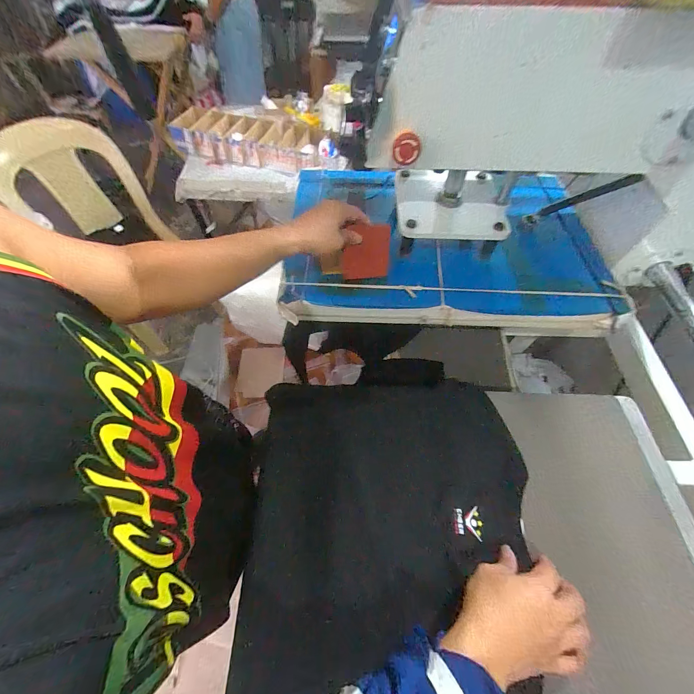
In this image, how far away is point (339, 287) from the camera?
0.529 metres

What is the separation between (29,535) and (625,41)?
0.614m

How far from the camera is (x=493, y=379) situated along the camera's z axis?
0.665 metres

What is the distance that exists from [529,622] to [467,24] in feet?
1.914

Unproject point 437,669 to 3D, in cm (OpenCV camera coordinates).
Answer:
(7.6, 27.2, 25.6)

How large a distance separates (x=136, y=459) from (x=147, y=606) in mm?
97

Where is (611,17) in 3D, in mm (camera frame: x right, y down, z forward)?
(250, -312, 288)

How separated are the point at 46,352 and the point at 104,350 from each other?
41mm

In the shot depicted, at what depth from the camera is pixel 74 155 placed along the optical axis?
127.1 cm

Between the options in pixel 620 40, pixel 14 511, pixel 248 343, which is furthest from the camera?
pixel 248 343

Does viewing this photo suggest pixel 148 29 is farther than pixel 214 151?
Yes

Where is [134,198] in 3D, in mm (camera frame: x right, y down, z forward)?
(-978, -685, 1403)

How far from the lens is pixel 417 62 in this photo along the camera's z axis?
1.128ft

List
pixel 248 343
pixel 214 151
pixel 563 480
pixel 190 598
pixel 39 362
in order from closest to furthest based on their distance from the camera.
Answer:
pixel 39 362, pixel 190 598, pixel 563 480, pixel 214 151, pixel 248 343

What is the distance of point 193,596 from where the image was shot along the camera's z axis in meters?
0.265

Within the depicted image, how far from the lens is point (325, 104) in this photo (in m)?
1.172

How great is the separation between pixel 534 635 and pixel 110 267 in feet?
1.777

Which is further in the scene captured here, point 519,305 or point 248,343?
point 248,343

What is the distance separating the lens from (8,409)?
0.516 feet

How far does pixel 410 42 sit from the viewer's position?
1.065 ft

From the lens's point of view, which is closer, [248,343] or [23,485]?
[23,485]

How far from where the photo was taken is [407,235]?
524 millimetres

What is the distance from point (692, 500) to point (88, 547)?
0.854 meters
